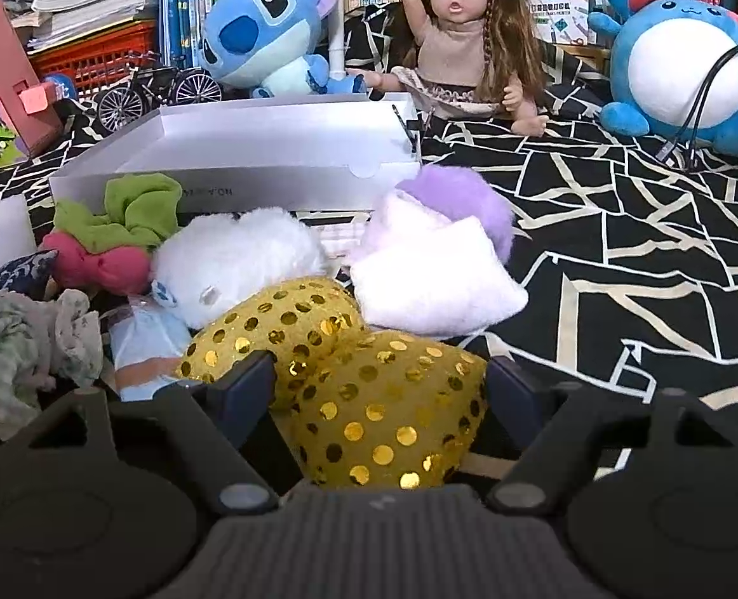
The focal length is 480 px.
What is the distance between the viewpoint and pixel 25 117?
0.476 m

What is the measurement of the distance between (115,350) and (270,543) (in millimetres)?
173

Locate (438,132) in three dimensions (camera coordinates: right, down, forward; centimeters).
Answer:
(7.2, -17.3, 46.7)

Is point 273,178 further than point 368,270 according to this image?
Yes

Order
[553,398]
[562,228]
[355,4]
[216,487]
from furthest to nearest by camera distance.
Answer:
1. [355,4]
2. [562,228]
3. [553,398]
4. [216,487]

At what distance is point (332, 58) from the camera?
0.555 m

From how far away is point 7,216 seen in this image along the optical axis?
0.781 ft

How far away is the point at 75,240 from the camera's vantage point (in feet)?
0.717

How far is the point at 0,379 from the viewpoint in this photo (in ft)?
0.481

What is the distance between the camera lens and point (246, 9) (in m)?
0.429

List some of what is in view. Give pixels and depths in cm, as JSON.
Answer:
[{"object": "round blue plush", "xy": [681, 58], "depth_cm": 38.4}, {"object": "shallow white box", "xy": [237, 146], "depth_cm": 43.9}, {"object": "long-haired doll", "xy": [465, 32], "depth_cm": 46.9}, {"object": "gold sequined cushion", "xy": [383, 400], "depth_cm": 14.2}, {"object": "black patterned bedspread", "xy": [675, 254], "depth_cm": 26.5}, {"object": "blue alien plush", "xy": [262, 32], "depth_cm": 44.3}]

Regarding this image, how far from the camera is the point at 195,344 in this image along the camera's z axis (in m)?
0.179

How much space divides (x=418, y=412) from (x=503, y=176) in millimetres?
280

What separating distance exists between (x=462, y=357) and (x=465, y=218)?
7.0 centimetres

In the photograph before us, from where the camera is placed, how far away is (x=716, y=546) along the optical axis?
43 mm

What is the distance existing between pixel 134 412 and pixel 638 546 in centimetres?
9.1

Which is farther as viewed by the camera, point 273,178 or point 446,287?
point 273,178

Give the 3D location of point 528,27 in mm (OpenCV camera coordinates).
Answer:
(179, -300, 444)
